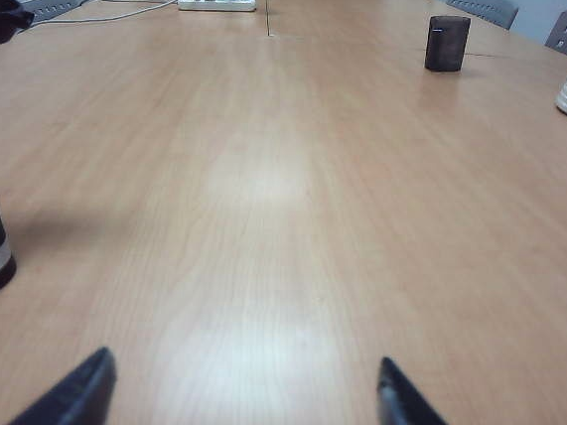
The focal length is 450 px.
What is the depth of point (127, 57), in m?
1.000
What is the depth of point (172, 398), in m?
0.253
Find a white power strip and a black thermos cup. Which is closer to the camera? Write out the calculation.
White power strip: pixel (223, 3), depth ≈ 157.9 cm
Black thermos cup: pixel (449, 30), depth ≈ 85.0 cm
Depths: 85.0 < 157.9
Closer: black thermos cup
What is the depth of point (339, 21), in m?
1.409
